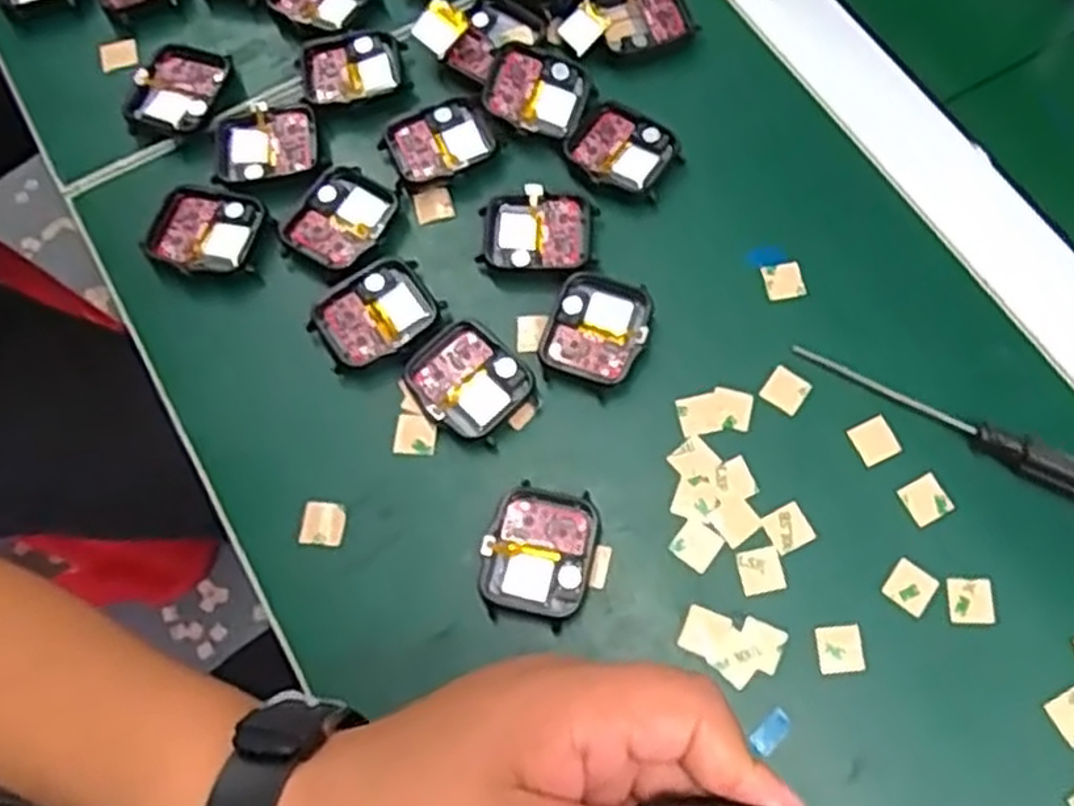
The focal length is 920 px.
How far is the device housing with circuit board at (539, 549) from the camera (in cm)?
32.8
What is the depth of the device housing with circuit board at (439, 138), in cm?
39.3
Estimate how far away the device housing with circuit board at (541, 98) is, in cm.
39.8
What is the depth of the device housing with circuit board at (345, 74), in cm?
40.8
